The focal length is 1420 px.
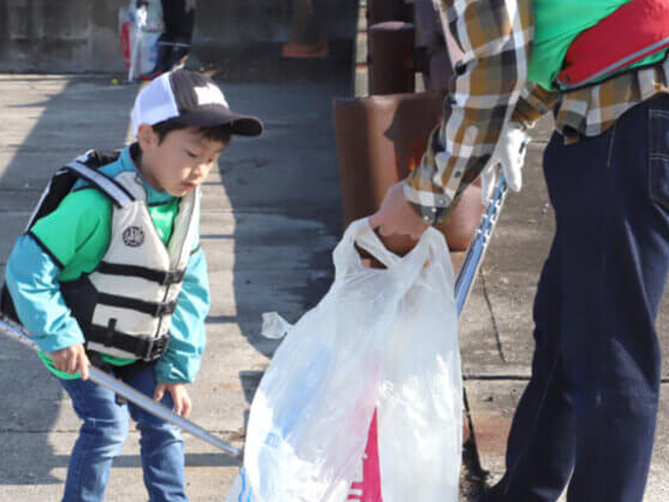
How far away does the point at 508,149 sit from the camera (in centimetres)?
280

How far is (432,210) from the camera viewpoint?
2.61 m

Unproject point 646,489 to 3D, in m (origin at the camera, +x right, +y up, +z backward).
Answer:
(0.77, -0.58, -3.50)

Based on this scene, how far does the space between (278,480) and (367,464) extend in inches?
7.7

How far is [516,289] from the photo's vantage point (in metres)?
5.18

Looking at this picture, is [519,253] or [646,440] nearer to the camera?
[646,440]

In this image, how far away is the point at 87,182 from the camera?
9.80 ft

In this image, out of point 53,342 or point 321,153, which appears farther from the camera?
point 321,153

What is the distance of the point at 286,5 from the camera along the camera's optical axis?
45.5ft

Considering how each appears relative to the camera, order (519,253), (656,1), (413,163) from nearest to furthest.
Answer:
(656,1), (413,163), (519,253)

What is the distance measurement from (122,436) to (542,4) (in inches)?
54.3

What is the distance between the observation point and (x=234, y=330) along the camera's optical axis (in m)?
5.15

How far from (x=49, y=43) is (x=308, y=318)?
11.7 metres

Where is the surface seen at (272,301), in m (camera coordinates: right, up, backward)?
(-0.24, -0.20, -5.57)

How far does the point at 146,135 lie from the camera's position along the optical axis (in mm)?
2978

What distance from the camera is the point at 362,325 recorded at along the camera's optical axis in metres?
2.77

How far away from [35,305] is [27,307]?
0.02m

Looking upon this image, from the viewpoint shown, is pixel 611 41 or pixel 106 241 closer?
pixel 611 41

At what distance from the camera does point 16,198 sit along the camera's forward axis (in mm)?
7489

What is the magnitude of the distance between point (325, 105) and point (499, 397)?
7761 millimetres

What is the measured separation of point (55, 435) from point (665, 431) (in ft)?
5.56

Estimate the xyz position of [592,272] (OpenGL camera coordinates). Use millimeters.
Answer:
(473, -39, -2597)

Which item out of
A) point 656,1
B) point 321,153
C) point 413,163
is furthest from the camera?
point 321,153
